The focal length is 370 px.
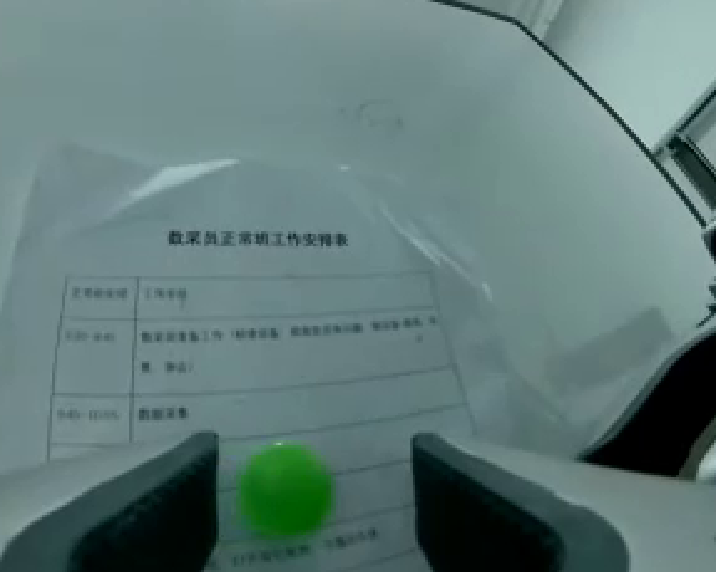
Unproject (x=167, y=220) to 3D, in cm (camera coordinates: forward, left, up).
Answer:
(14.1, 7.8, 2.7)

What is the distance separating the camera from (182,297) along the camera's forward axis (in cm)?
12.9

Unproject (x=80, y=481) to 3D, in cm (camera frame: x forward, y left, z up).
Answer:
(6.7, 6.1, -4.5)

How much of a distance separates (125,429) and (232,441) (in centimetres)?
3.4

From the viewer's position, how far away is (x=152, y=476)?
78mm

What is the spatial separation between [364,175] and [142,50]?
164 millimetres

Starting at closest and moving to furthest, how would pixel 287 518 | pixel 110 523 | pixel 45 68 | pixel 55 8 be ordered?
pixel 110 523
pixel 287 518
pixel 45 68
pixel 55 8

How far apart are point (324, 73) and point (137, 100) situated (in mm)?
129

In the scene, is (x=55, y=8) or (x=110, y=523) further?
(x=55, y=8)

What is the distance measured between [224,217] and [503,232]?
158mm

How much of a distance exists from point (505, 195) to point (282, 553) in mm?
231

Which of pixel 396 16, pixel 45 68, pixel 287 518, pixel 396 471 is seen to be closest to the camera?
pixel 287 518

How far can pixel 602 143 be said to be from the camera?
1.228ft

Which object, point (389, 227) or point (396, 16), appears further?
point (396, 16)

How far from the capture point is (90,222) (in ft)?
0.42

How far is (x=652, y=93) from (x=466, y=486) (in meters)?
3.03

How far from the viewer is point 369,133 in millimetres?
218

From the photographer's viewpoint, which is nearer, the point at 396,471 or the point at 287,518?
the point at 287,518

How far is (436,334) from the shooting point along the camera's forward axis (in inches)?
6.39

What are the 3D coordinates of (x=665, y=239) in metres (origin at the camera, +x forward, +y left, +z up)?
(0.316, -0.301, 0.039)

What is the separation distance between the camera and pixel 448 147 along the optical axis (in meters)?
0.24

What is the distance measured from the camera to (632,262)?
26.5cm

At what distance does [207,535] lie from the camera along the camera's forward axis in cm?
9.8
